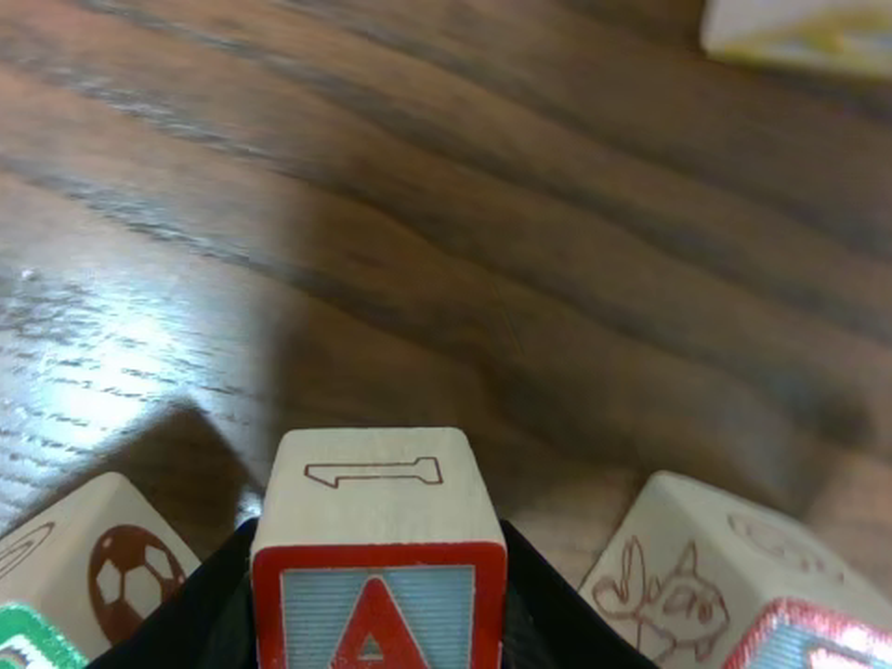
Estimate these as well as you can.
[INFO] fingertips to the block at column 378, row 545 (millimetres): 28
